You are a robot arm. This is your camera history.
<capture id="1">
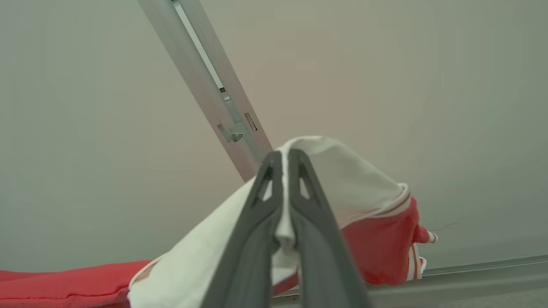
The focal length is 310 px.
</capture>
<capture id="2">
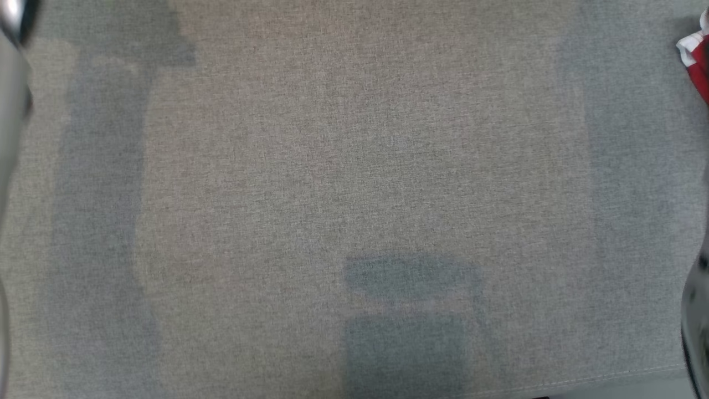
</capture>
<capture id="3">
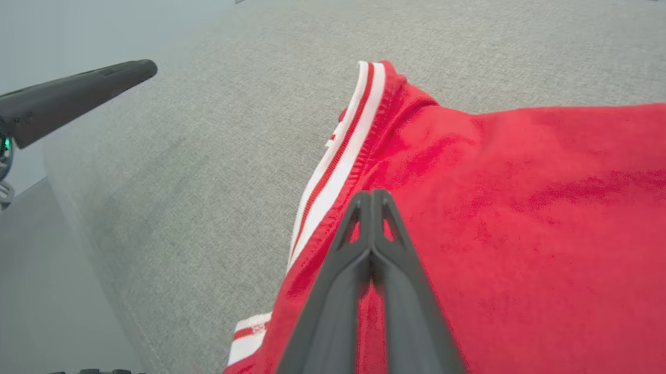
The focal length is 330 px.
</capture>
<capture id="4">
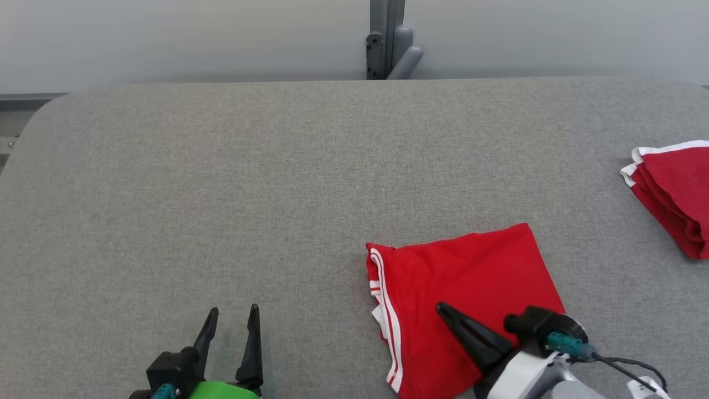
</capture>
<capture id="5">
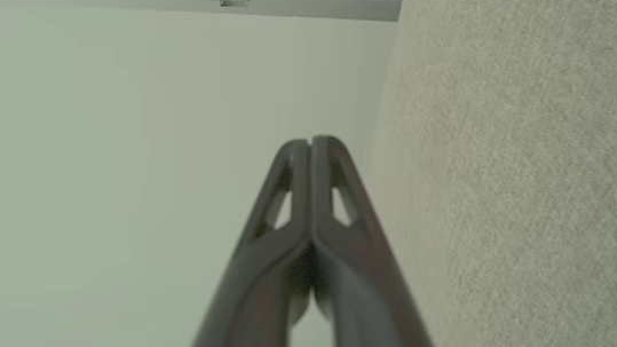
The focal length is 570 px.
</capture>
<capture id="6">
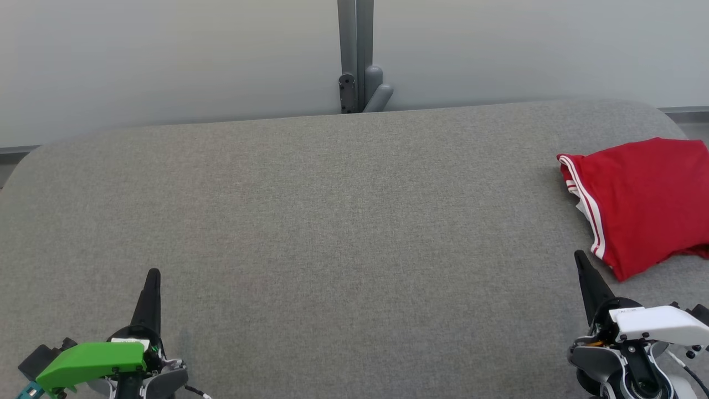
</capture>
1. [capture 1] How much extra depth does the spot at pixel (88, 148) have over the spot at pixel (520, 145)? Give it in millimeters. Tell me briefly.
Around 140 millimetres deeper.
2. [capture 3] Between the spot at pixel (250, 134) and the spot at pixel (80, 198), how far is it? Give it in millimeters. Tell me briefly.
The distance is about 168 millimetres.
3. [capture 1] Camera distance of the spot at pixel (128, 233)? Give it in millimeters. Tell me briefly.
The camera is 671 millimetres from the spot at pixel (128, 233).
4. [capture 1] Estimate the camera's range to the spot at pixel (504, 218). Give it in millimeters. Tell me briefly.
It's about 489 millimetres away.
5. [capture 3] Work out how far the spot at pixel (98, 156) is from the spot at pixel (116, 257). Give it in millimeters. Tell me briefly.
Around 144 millimetres.
